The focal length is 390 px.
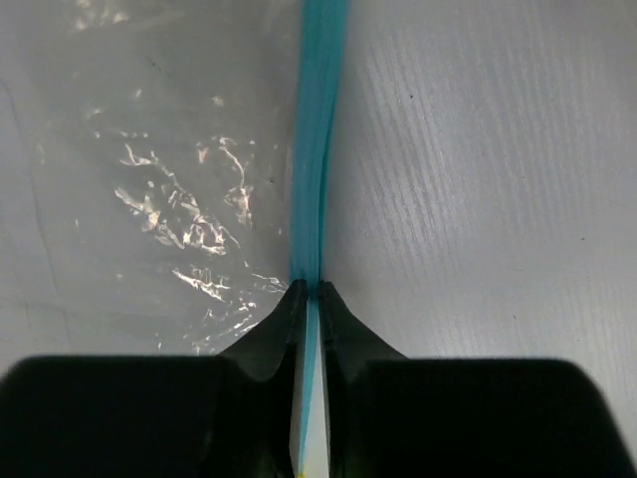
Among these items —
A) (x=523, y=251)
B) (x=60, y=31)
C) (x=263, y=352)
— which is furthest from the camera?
(x=523, y=251)

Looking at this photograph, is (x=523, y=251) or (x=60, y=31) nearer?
(x=60, y=31)

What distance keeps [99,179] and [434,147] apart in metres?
0.117

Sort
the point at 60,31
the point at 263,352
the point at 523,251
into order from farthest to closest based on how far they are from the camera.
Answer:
1. the point at 523,251
2. the point at 60,31
3. the point at 263,352

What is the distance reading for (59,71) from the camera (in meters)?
0.121

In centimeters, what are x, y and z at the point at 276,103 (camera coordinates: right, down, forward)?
(-1.4, -4.5, 12.5)

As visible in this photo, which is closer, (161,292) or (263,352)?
(263,352)

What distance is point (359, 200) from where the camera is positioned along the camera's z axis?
0.451ft

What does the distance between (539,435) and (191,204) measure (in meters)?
0.129

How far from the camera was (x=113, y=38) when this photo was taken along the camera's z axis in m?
0.118

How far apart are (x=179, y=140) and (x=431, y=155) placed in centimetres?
8.5

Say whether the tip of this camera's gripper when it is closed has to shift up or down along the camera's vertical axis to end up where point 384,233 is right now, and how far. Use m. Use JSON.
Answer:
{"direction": "up", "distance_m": 0.023}

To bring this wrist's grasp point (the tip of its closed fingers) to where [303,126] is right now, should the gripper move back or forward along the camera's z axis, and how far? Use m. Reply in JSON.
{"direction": "back", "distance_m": 0.022}

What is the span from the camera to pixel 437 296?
0.153 m

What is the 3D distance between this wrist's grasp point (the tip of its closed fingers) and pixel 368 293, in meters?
0.021

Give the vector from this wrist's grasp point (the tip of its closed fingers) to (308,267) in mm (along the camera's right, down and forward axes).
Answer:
(-3, -10, -2)

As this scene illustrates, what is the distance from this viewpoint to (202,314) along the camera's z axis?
6.21 inches

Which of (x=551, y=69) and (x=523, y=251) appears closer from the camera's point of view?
(x=551, y=69)

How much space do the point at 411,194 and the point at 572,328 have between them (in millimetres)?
93

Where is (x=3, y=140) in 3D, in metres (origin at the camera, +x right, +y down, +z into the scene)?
(-0.107, -0.035, 0.130)

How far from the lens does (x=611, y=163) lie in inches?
5.19

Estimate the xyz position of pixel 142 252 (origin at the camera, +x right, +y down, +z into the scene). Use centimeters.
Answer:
(-6.7, 0.4, 14.7)

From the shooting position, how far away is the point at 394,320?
0.518 ft

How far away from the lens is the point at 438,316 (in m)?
0.157

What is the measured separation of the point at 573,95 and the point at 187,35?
123 millimetres

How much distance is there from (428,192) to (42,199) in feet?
0.454

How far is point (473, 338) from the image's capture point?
162mm
